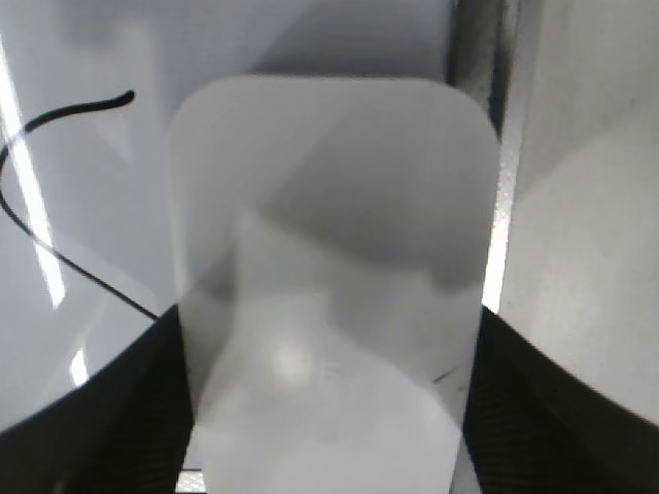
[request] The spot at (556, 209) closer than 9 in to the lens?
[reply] yes
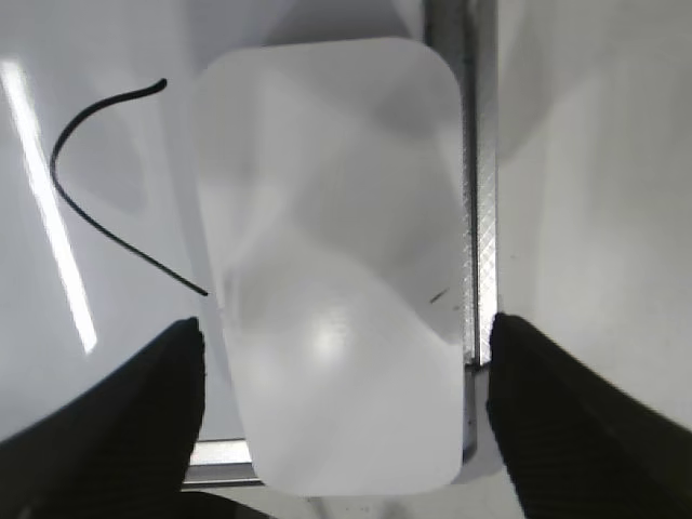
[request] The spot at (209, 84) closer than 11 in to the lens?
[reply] yes
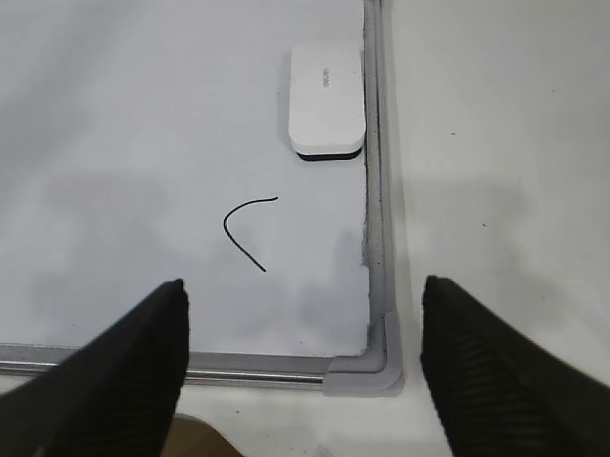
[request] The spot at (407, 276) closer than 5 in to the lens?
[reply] no
